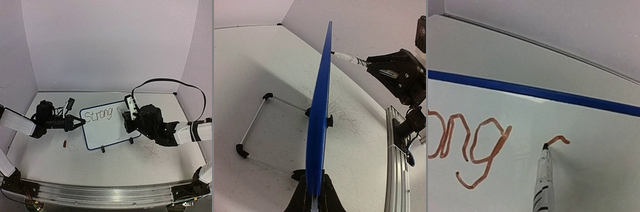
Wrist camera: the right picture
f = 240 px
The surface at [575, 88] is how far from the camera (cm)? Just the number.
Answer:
47.1
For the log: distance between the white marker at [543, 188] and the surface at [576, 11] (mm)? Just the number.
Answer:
506
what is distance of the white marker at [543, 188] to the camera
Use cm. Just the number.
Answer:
10.9
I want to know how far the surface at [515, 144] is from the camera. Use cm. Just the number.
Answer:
14.9
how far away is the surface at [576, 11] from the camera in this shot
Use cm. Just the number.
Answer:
53.4
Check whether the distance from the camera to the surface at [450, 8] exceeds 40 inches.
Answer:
no
